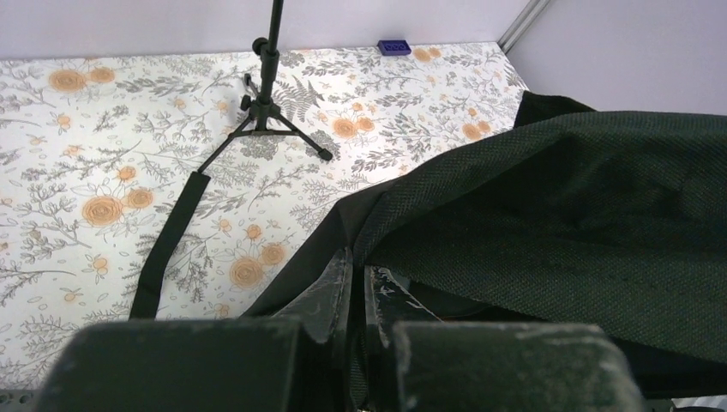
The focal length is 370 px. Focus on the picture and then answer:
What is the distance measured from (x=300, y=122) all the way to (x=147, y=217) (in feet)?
0.861

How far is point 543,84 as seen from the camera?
86.1cm

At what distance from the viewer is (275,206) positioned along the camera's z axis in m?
0.509

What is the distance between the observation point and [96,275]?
1.315 feet

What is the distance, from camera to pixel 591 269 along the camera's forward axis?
0.128 m

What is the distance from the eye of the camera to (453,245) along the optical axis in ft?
0.430

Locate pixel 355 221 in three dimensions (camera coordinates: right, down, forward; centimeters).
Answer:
(-0.3, 0.4, 12.3)

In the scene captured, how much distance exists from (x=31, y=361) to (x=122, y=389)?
459 millimetres

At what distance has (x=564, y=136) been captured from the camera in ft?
0.380

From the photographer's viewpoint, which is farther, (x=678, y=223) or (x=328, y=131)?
(x=328, y=131)

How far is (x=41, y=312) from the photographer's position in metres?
0.371

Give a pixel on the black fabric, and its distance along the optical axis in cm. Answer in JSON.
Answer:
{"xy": [584, 206], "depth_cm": 14.0}

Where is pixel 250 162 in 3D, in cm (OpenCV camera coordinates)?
(-16.4, -6.8, 52.6)

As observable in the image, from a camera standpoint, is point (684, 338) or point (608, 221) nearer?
point (684, 338)

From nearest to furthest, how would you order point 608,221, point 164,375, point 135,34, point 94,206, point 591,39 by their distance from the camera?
point 164,375 < point 608,221 < point 94,206 < point 135,34 < point 591,39

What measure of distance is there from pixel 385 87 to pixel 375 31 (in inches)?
4.44

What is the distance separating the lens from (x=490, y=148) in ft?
0.373

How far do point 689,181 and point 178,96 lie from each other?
584mm

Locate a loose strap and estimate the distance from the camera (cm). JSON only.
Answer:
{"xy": [167, 244], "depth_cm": 43.6}
